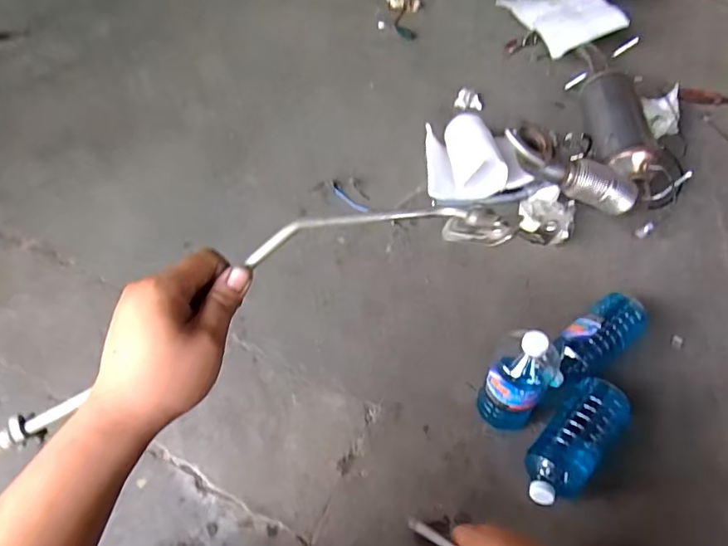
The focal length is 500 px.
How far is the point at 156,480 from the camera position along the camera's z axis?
0.852 m

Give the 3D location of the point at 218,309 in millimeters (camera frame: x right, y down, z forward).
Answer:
(-104, 26, 359)

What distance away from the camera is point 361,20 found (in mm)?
1934

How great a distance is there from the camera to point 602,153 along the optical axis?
4.262ft

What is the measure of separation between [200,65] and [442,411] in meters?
1.407

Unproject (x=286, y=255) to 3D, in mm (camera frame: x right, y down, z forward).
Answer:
(-176, -41, 1146)

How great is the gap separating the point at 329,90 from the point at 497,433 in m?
1.220

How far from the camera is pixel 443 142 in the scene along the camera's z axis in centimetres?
137.9

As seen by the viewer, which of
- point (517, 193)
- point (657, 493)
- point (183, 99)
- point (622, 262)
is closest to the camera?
point (657, 493)

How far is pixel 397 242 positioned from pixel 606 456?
61.4cm

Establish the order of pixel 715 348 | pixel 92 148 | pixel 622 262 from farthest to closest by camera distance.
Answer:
pixel 92 148
pixel 622 262
pixel 715 348

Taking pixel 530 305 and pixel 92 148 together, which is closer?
pixel 530 305

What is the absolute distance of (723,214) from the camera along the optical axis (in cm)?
127.3

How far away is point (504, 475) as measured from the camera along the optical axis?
33.55 inches

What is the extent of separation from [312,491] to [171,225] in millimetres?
699

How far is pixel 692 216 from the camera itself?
1.215 metres

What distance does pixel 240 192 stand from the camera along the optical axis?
4.052 ft

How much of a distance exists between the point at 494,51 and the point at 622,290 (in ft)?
3.442

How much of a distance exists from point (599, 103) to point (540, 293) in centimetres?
57.2

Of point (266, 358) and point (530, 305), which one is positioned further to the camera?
point (530, 305)

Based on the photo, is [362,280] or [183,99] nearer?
[362,280]

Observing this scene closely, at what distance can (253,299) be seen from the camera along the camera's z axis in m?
1.104

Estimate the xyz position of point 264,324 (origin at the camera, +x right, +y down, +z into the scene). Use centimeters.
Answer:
(-21.2, 11.0, 106.8)
